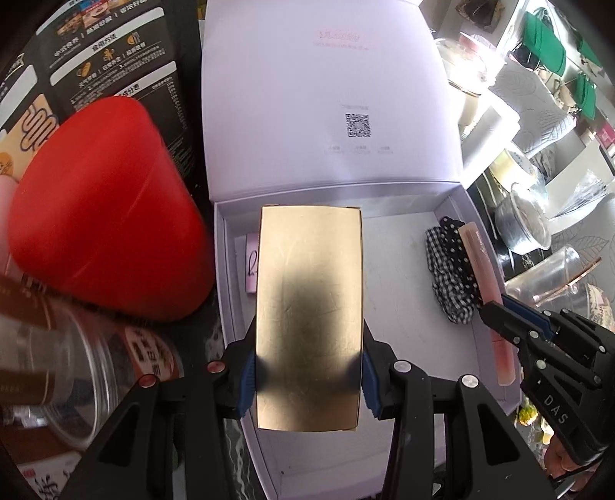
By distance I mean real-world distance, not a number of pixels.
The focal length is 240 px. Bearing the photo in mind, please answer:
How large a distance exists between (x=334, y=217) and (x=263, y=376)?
2.91 inches

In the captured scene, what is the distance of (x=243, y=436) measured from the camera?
149mm

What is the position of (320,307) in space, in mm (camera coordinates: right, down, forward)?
(6, 19, 93)

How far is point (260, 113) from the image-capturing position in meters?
0.14

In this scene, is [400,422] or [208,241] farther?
[208,241]

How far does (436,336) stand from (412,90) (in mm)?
224

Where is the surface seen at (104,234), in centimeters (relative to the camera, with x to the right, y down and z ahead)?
(-7.7, -1.0, 6.5)

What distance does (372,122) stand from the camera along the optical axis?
0.15 metres

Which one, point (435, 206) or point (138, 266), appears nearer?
point (138, 266)

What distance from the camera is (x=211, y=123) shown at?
0.14 metres

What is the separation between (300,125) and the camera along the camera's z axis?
0.15m

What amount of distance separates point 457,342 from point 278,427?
0.19 metres

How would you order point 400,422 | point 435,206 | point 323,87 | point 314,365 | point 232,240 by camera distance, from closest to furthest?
point 400,422, point 314,365, point 323,87, point 232,240, point 435,206

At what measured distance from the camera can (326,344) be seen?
90 millimetres

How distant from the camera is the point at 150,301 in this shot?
4.68 inches

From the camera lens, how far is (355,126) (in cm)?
15.3

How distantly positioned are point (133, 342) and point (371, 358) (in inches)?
5.29
